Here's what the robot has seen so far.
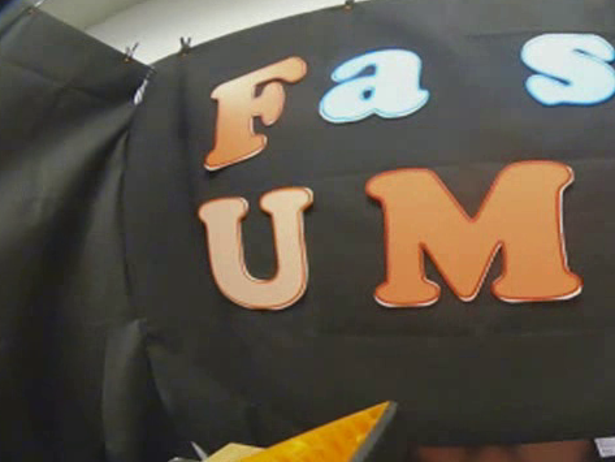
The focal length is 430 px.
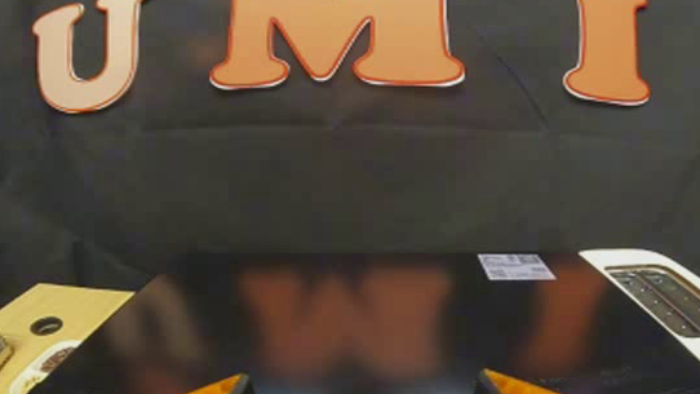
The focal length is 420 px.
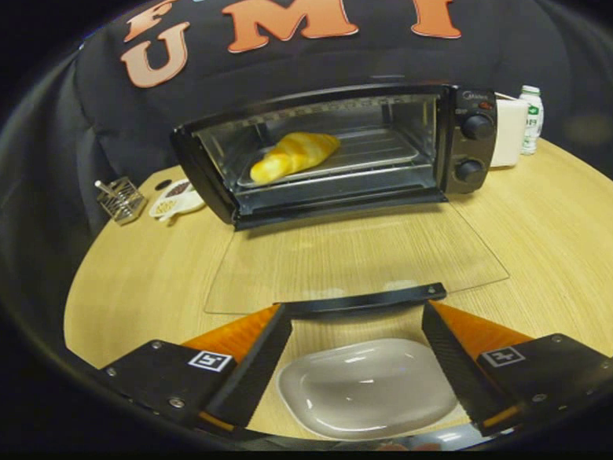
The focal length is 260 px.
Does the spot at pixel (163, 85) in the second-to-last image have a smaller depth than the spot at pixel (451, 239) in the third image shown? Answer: No.
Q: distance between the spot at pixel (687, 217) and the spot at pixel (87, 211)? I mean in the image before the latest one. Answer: 129.7 cm.
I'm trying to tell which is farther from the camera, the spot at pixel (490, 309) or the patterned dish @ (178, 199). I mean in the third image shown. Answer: The patterned dish @ (178, 199).
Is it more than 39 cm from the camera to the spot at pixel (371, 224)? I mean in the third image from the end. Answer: Yes.
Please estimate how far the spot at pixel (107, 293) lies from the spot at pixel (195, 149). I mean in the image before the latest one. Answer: 34.7 cm.
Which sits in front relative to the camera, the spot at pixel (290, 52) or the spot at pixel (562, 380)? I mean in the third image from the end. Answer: The spot at pixel (562, 380).
